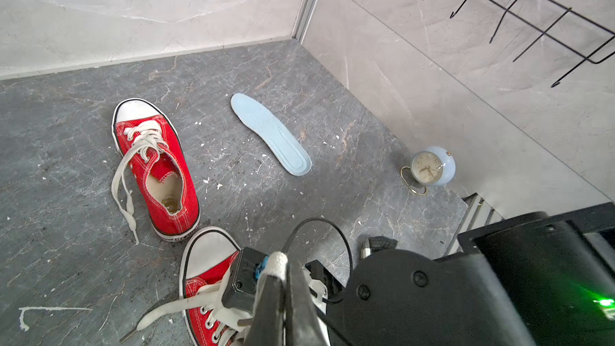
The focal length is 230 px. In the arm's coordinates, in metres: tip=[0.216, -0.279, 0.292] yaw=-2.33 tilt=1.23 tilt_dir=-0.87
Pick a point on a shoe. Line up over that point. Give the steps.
Shoe: at (142, 128)
Going straight down, the gripper lands at: (222, 343)
Offset right in the image: about -0.174 m
Offset up in the image: about 0.242 m
Image right, in the arm's axes = (cos(yaw), sin(yaw)) = (cos(-2.33), sin(-2.33)) = (-0.688, -0.725)
Image up, in the arm's axes = (-sin(yaw), cos(yaw)) = (0.725, -0.688)
Move = offset right * image right + offset up * image up = -0.174 * (-0.688, -0.725) + 0.242 * (0.725, -0.688) = (0.295, -0.040) m
Target = tip + move = (0.216, -0.279) + (0.295, -0.040) = (0.511, -0.319) m
Length of the move = sqrt(0.295^2 + (-0.040)^2) = 0.298 m
Lined up before moving (within 0.02 m)? 0.298 >= 0.02, so no
